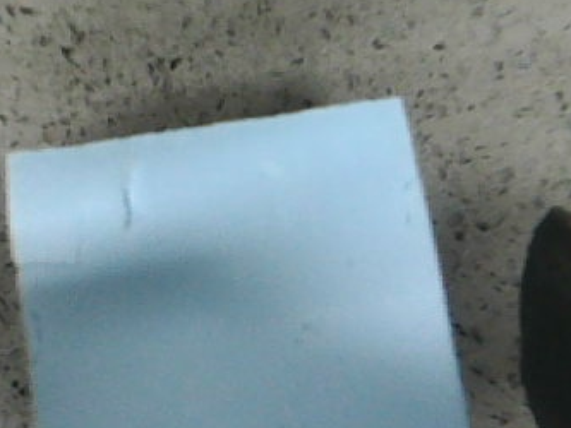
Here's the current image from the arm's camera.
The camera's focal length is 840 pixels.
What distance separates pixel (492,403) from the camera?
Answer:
0.184 m
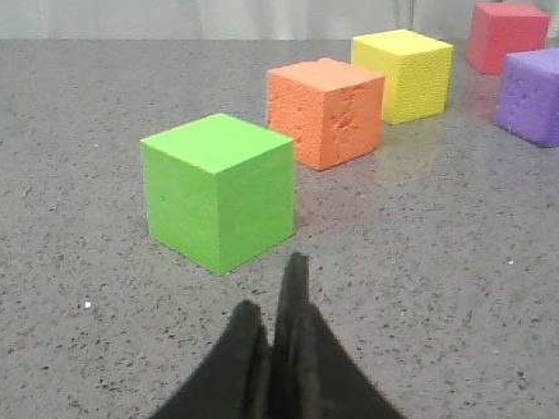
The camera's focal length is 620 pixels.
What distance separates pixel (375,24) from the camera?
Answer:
0.774 m
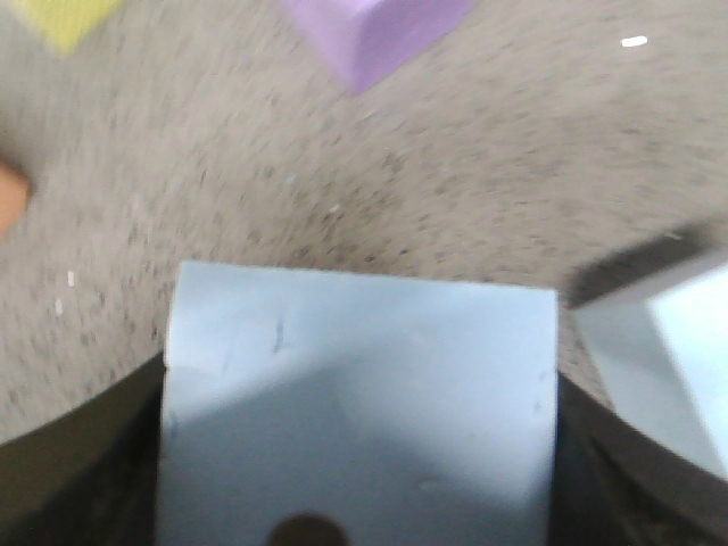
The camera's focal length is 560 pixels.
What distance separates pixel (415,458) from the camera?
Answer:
0.083 m
